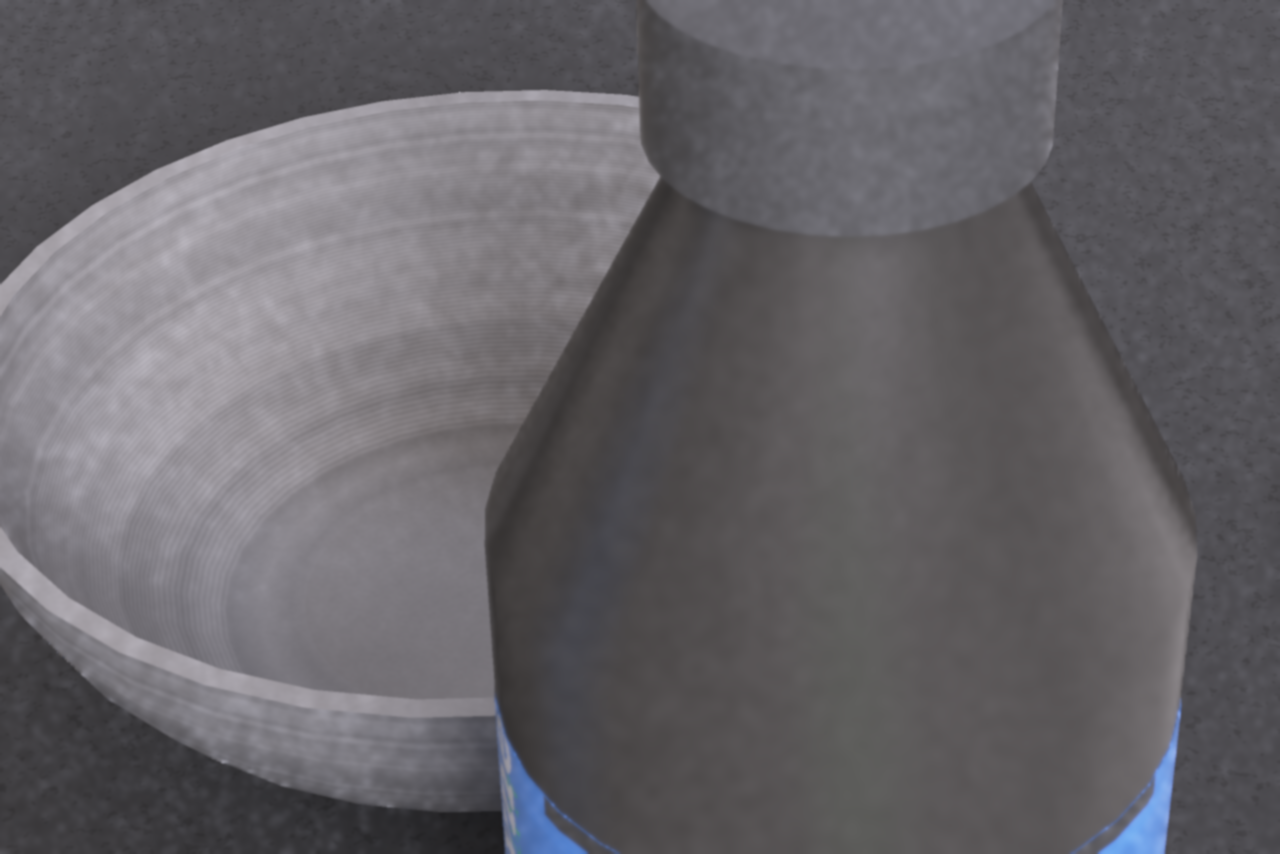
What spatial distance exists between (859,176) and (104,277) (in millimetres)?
226

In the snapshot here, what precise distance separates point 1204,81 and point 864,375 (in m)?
0.323

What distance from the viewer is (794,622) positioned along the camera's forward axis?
0.673ft

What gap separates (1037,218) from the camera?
0.210 metres

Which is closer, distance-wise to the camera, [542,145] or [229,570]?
[229,570]

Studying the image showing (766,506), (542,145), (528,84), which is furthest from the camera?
(528,84)

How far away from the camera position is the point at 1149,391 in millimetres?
432

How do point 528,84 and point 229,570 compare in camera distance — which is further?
point 528,84

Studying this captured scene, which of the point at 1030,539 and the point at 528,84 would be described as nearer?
the point at 1030,539

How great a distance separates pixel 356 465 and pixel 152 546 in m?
0.037

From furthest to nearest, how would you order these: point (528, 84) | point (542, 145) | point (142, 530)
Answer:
point (528, 84), point (542, 145), point (142, 530)

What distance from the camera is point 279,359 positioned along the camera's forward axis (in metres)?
0.417

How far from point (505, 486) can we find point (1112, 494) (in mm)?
48

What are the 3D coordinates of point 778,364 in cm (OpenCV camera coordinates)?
(1.0, -0.4, 20.2)

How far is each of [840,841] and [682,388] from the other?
0.036 meters

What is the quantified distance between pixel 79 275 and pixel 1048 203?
6.56 inches

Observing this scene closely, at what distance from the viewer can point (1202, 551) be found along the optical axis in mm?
401

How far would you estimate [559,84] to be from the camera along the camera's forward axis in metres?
0.513

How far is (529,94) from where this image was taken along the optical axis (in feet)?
1.389

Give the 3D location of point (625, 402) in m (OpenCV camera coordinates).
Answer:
(-0.001, -0.002, 0.210)

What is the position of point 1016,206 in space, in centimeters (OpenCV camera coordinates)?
(2.7, -1.6, 20.6)

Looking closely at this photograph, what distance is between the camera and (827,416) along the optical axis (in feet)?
0.663

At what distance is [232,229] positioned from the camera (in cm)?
41.5
